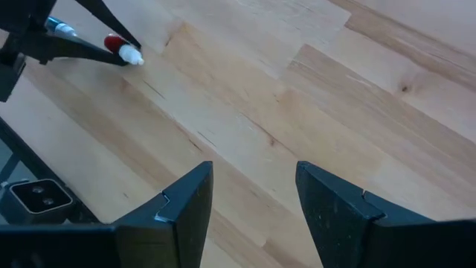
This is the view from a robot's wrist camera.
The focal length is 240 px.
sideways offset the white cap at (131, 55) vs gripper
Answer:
Approximately 12.3 cm left.
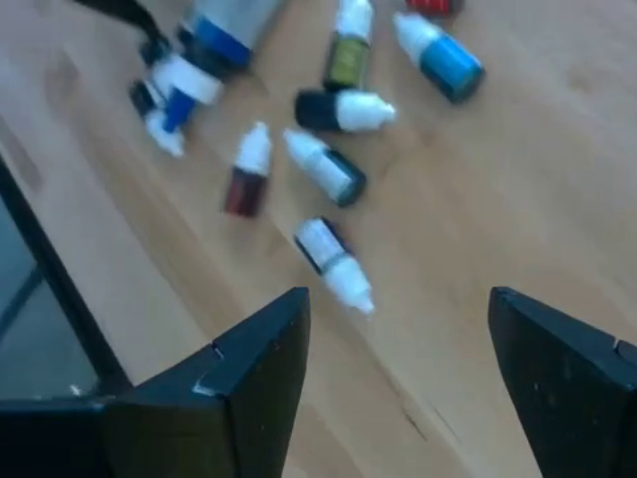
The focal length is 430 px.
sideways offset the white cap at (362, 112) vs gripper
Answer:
Approximately 1.3 cm left.
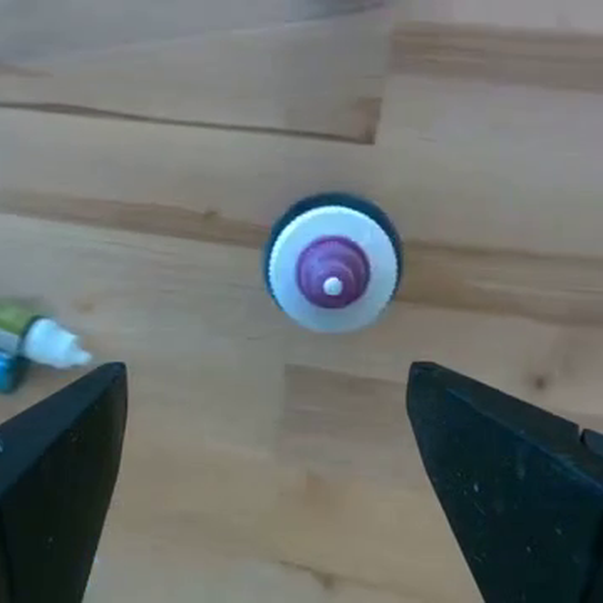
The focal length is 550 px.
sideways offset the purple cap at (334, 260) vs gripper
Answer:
Approximately 1.0 cm right.
